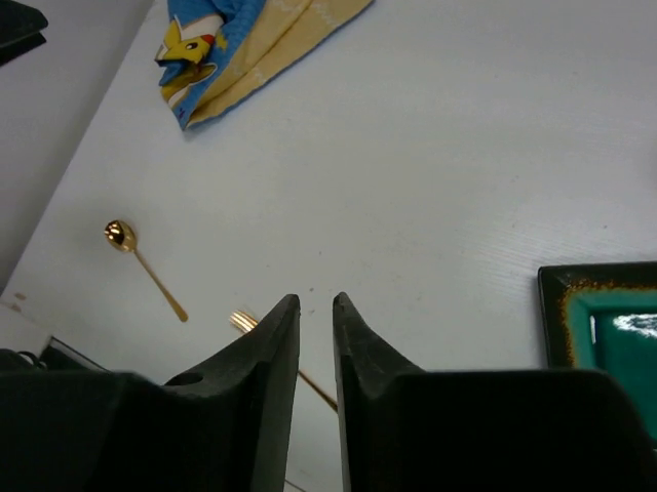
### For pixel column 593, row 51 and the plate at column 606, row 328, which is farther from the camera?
pixel column 593, row 51

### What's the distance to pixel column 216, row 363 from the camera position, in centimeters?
8.4 centimeters

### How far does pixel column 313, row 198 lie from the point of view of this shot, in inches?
20.9 inches

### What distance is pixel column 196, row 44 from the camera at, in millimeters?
616 millimeters

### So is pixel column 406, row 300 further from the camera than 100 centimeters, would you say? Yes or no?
no

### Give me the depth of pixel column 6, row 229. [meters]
0.687 meters

